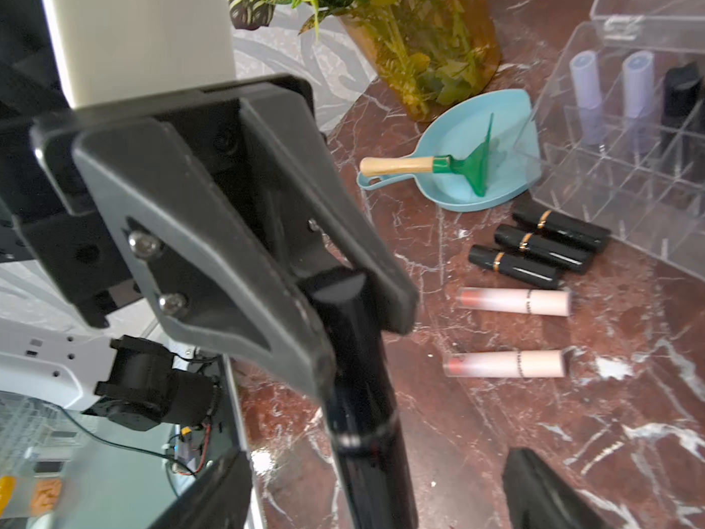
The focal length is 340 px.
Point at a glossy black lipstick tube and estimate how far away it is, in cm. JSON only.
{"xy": [560, 254], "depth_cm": 27.5}
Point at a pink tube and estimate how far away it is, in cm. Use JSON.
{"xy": [506, 300], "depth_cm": 28.7}
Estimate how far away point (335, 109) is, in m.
0.673
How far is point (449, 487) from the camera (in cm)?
26.9
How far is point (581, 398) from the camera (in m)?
0.243
